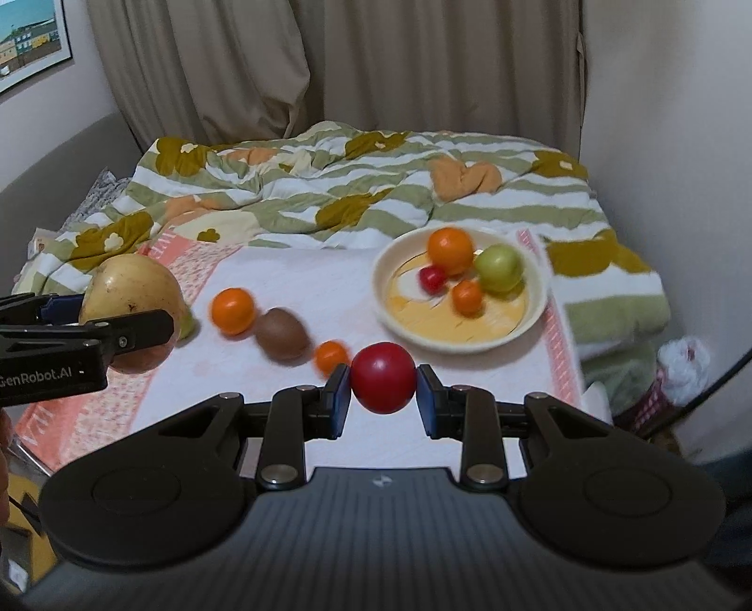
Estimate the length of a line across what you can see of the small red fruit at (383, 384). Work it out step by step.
Actual size ≈ 2.9 cm
Edge pixels: (383, 342), (383, 414)
Size in the image = 414 − 342 = 72 px
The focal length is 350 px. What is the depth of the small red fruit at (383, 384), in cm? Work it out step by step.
Depth = focal length × actual size / size in the image = 350 × 2.9 / 72 = 14.1 cm
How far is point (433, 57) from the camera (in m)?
1.153
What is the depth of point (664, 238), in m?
0.691
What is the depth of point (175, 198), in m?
0.981
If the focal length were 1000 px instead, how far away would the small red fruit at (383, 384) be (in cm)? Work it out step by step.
Depth = focal length × actual size / size in the image = 1000 × 2.9 / 72 = 40.3 cm
